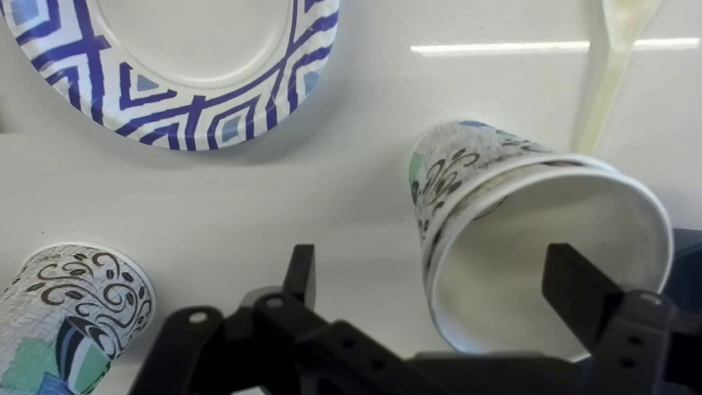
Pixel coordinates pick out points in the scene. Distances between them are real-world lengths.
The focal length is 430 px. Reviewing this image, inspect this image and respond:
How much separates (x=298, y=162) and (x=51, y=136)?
0.471 ft

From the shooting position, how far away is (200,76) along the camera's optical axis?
23.7 centimetres

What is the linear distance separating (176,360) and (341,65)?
188 millimetres

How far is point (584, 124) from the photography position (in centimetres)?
26.2

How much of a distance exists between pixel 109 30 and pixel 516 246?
9.19 inches

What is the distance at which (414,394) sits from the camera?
0.074 meters

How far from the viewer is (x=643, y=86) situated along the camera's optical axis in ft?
0.834

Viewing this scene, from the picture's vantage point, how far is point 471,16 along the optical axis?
23.4 cm

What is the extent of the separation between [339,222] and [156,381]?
0.202 metres

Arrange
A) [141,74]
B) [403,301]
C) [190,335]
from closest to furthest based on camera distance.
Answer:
[190,335]
[141,74]
[403,301]

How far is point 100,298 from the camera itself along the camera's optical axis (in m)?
0.258

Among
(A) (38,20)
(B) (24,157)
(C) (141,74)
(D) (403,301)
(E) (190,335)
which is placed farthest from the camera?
(D) (403,301)

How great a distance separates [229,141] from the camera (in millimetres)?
221

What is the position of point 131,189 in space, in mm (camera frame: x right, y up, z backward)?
(-137, 5, -267)

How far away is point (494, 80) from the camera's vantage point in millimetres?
249

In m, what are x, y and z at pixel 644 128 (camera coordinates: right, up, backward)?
(0.181, 0.043, -0.265)

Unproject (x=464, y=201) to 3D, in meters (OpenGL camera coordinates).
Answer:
(0.040, -0.001, -0.150)

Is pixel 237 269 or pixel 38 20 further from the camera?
pixel 237 269

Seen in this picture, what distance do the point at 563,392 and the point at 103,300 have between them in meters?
0.261

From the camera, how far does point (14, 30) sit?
19.3 centimetres

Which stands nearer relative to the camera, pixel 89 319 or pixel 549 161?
pixel 549 161

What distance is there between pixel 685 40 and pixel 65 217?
0.385 metres

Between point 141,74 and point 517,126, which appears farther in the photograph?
point 517,126
